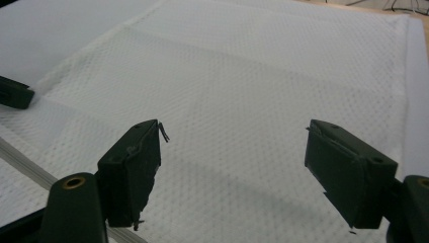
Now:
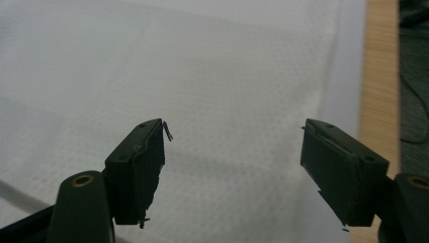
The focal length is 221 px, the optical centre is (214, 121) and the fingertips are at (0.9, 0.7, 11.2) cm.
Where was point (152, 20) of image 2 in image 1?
[225, 65]
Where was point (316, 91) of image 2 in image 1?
[395, 148]
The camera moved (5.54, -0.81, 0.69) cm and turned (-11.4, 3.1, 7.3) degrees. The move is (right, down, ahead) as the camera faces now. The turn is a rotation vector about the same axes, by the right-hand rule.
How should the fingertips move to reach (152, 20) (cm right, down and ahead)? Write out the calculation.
In image 1: (225, 65)
Lens distortion: small
Corrected for the turn = (225, 65) rotated by (11.4, -3.1, -7.3) degrees = (203, 15)
Parallax in x = 203 - 152 = 51 px
Pixels from centre = 203 - 214 = -11 px
Depth = (focal length * move right - pixels from centre * move ahead) / parallax = (221 * 5.54 - (-11) * 0.69) / 51 = (1224.34 - (-7.59)) / 51 = 1231.93 / 51 = 24.2 cm
Right of the camera = (x - centre x) * depth / focal length = (152 - 214) * 24.2 / 221 = -6.8 cm
Down from the camera = (y - centre y) * depth / focal length = (20 - 121) * 24.2 / 221 = -11.1 cm
From the fingertips = (right, down, depth) - fingertips = (-6.8, -11.1, 24.2) - (0.9, 0.7, 11.2) = (-7.7, -11.8, 13.0) cm
Between the fingers? no
